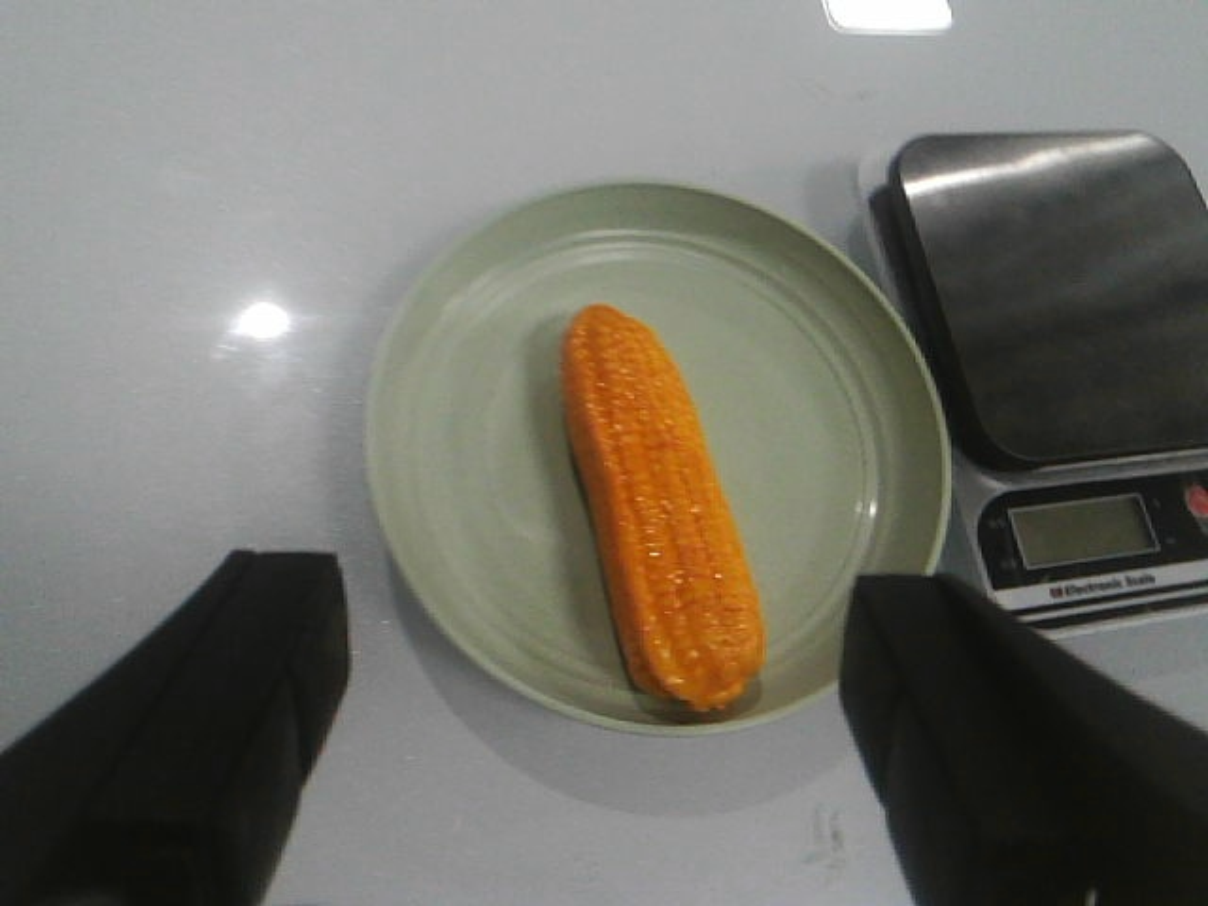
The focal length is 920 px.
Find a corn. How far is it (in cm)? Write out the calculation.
Location: (661, 503)
Edges: (610, 305), (712, 714)
Apparent size = sqrt((712 - 610)^2 + (714 - 305)^2) = 422 px
True size ≈ 13.3 cm
Distance from the camera = focal length * true size / apparent size = 920 * 13.3 / 422 = 29.0 cm
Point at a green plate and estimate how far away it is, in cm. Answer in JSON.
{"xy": [455, 304], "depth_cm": 32.3}
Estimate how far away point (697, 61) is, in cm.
41.6
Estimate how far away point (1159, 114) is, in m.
0.457
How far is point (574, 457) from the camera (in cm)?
31.9
